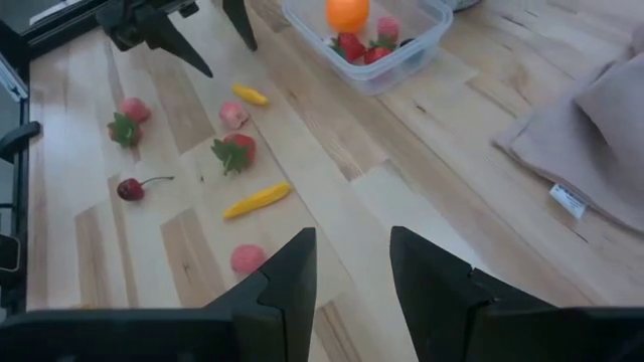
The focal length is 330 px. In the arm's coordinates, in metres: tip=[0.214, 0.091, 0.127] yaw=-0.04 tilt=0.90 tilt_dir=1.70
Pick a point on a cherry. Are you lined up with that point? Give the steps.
Cherry: at (131, 188)
Spot straight below the gripper: (380, 309)
Error right in the picture: about -0.242 m
Error up in the picture: about 0.122 m
Picture right, in the arm's axes = (cos(yaw), sin(yaw)) = (cos(-0.04), sin(-0.04)) = (0.999, -0.040)
Picture up, in the arm's axes = (-sin(yaw), cos(yaw)) = (0.040, 0.999)
Move = error right * picture right + error up * picture up = -0.242 * (0.999, -0.040) + 0.122 * (0.040, 0.999) = (-0.237, 0.132) m
Goal = tip + move = (0.214, 0.091) + (-0.237, 0.132) = (-0.023, 0.223) m
Length of the move = sqrt((-0.237)^2 + 0.132^2) = 0.271 m
Lined up (within 0.02 m)? 0.271 >= 0.02, so no
